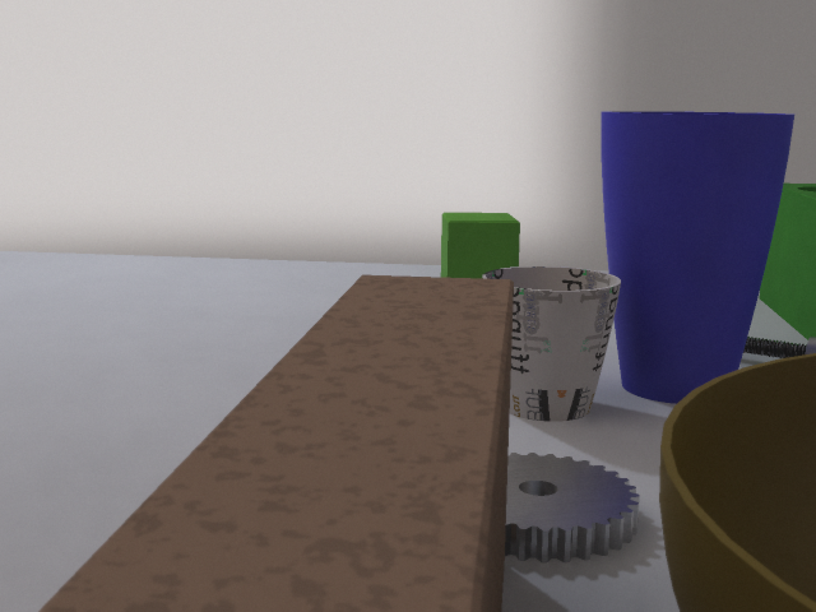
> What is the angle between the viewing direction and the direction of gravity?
78 degrees
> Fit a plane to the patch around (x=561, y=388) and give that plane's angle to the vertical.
11 degrees
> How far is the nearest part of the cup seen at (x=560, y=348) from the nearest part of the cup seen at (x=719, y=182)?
0.7 cm
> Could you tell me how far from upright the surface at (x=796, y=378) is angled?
2 degrees
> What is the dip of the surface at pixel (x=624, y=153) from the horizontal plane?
86 degrees
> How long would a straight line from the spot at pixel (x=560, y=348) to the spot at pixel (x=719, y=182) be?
8.1 cm
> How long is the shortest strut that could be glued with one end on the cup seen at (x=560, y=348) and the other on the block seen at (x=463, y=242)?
19.6 cm
